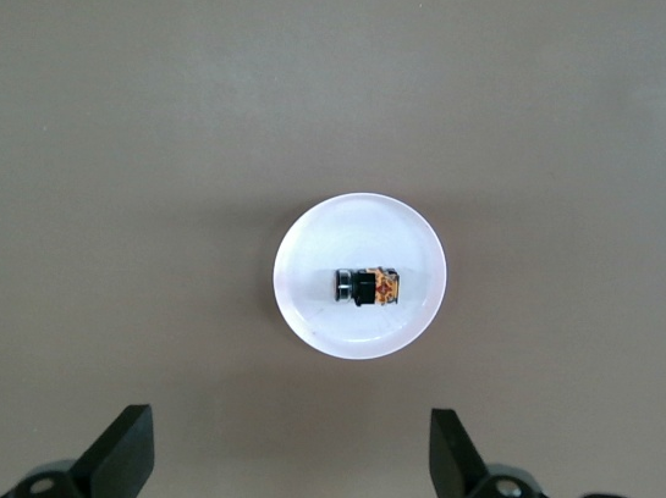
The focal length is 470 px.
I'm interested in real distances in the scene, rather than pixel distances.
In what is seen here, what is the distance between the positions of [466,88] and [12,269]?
1.695ft

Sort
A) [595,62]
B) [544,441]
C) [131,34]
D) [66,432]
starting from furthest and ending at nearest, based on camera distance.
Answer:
1. [544,441]
2. [66,432]
3. [595,62]
4. [131,34]

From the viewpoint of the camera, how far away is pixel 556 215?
1.704ft

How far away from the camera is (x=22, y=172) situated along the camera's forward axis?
0.480m

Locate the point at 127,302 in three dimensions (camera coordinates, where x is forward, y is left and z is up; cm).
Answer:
(51.5, 22.6, -5.8)

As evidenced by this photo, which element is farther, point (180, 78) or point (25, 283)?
point (25, 283)

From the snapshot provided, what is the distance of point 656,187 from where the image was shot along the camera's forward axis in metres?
0.518

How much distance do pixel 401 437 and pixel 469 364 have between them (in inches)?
4.77

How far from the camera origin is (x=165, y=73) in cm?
46.7

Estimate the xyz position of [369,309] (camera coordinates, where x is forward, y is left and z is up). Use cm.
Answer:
(53.0, -4.1, -6.8)

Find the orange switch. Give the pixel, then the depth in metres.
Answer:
[369,285], 0.496 metres

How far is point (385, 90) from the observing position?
0.482 meters

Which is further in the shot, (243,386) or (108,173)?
(243,386)

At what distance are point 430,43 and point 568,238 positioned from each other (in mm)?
260

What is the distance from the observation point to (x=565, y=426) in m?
0.575

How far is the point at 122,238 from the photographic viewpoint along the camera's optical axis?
19.70 inches

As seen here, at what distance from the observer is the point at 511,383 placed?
1.836 feet

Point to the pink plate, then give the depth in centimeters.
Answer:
(325, 320), 53.1 centimeters

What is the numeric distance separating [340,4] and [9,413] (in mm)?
578
